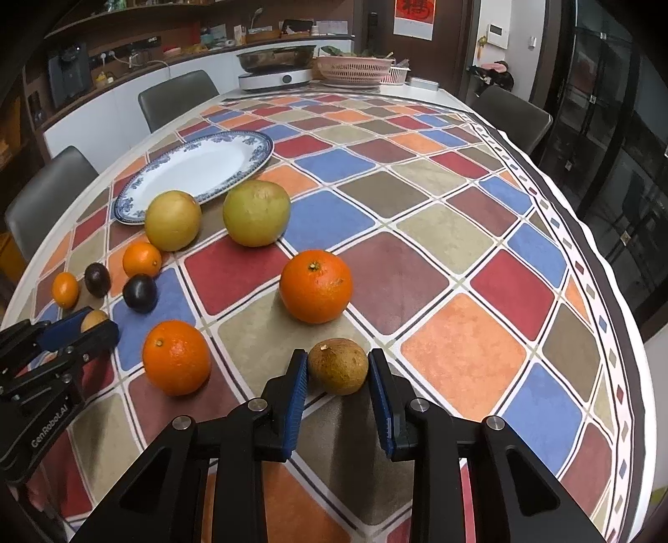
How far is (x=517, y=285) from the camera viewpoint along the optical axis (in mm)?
169

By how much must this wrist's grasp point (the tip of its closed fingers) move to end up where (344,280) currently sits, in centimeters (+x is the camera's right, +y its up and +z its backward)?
(0.2, 4.0, -0.5)

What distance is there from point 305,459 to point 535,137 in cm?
72.3

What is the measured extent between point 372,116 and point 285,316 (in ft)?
1.391

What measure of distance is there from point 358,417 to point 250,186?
153mm

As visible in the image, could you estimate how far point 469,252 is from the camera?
18.7 cm

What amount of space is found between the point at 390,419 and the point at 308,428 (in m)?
0.058

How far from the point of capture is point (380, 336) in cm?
14.4

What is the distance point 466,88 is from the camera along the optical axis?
57.52 inches

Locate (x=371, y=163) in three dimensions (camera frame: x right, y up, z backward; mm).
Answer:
(38, 140, -267)

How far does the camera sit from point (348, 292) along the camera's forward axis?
0.449ft

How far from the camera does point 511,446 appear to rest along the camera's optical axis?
0.051 metres

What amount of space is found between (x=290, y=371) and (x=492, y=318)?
5.30 inches

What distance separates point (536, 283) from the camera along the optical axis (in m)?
0.171

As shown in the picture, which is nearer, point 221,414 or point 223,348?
point 221,414

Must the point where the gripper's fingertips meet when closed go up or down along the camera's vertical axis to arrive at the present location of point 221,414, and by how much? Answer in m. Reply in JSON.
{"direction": "down", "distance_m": 0.030}

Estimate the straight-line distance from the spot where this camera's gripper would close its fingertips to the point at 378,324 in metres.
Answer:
0.033

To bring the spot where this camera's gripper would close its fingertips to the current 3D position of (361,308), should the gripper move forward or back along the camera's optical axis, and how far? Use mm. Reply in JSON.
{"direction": "forward", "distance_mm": 25}

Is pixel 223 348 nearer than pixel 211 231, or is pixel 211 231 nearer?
pixel 223 348

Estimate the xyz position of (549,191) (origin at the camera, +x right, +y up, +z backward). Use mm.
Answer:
(332, 152, -282)

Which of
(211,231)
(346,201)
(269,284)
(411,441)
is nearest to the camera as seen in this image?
(411,441)

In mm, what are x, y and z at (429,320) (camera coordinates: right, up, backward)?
(56, -20, -150)

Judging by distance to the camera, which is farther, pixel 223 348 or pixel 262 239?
pixel 262 239

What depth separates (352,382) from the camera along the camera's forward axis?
10.4 centimetres

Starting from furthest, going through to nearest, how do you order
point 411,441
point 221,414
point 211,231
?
point 211,231 → point 221,414 → point 411,441

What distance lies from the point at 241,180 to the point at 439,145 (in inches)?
11.26

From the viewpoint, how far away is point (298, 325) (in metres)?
0.147
